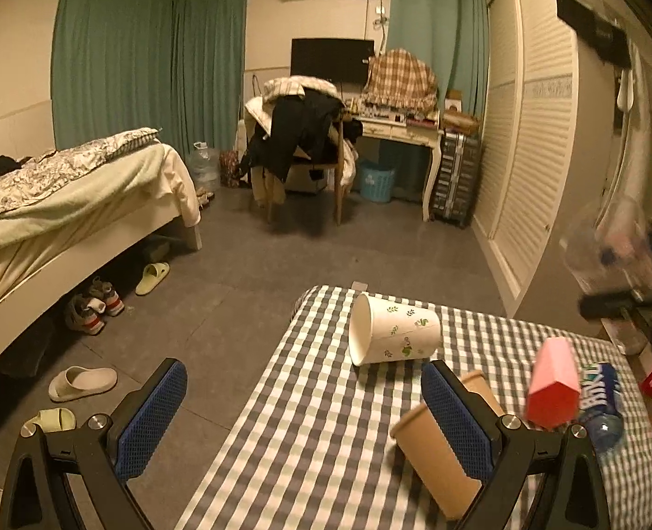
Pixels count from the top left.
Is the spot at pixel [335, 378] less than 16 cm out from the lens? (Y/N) N
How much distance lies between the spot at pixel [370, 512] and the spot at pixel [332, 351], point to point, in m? 0.174
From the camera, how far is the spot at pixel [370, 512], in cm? 15.2
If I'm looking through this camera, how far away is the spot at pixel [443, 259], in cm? 161.7
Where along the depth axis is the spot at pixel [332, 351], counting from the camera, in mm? 297
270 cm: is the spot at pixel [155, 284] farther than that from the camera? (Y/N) N
